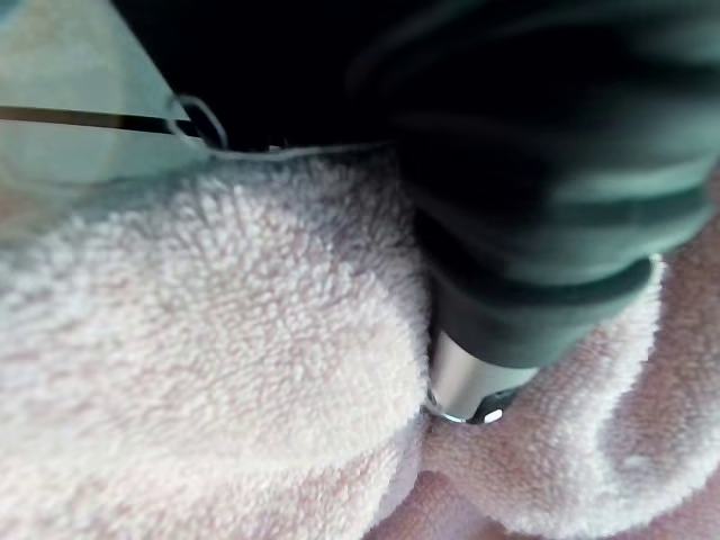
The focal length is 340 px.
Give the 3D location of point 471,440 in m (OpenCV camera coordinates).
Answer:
(0.027, 0.042, 0.089)

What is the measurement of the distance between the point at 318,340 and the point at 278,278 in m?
0.018

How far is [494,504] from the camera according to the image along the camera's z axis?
0.087 metres

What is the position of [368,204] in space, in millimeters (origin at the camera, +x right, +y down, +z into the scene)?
(0, -18, 81)

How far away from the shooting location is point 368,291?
8.2 centimetres

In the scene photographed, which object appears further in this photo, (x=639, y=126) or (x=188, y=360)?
(x=188, y=360)

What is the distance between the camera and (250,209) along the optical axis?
7.2 cm

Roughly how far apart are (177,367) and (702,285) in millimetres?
121

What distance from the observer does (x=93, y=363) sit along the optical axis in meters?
0.065

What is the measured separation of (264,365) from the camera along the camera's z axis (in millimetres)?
79

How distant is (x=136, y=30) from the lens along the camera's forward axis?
0.092 meters

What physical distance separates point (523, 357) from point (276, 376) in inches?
2.28

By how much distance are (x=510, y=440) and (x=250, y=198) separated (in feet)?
0.272

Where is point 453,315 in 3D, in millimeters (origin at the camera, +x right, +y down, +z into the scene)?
(20, 8, 79)

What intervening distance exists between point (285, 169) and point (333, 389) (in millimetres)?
53

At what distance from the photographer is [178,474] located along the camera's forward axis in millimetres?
80

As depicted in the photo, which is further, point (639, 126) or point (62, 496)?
point (62, 496)

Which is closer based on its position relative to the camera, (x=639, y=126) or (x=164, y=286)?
(x=639, y=126)

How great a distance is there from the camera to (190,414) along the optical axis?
0.075 metres

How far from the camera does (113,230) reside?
0.066 metres

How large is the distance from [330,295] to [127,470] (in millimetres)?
59
